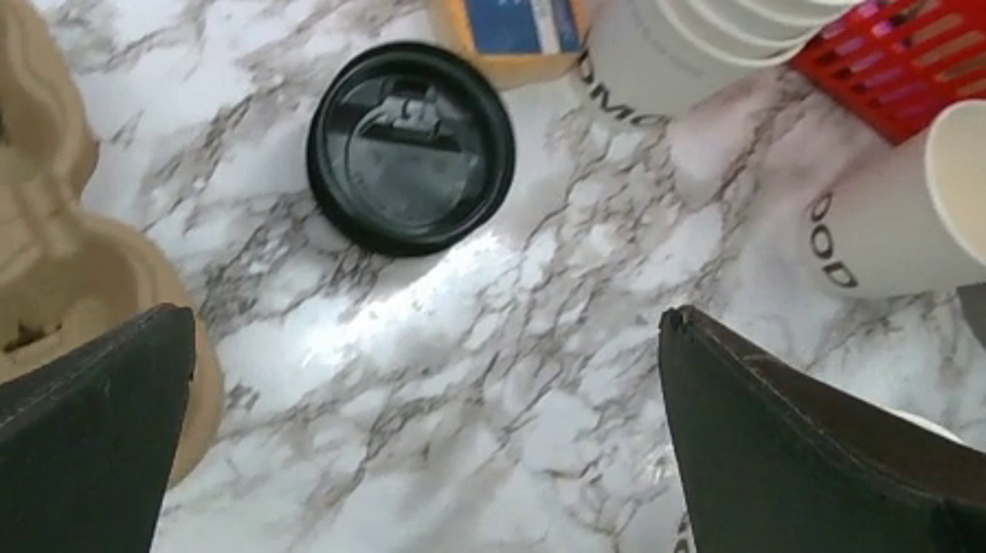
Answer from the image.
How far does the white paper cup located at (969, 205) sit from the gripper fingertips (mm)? 405 mm
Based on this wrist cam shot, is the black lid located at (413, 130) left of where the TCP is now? yes
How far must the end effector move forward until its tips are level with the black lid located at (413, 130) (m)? 0.200 m
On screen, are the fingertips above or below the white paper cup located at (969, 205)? below
